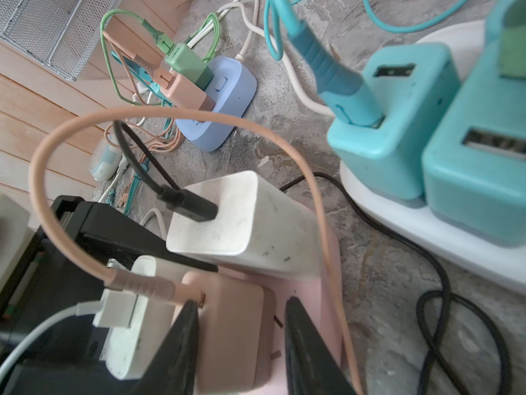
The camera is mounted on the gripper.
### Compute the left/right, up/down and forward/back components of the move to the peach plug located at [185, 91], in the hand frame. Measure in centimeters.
Left 4.5 centimetres, up 4.7 centimetres and forward 18.2 centimetres

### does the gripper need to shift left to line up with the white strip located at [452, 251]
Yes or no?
No

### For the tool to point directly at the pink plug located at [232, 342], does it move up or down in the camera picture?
Down

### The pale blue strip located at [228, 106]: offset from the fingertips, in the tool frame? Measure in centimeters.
Left 0.4 centimetres, up 3.1 centimetres and forward 19.3 centimetres

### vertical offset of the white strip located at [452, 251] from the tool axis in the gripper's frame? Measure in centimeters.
Up 2.2 centimetres

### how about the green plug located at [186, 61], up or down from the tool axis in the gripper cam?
Up

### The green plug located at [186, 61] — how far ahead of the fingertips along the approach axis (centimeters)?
Approx. 22.5 centimetres

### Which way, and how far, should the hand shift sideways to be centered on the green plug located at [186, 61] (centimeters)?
Left 4.9 centimetres

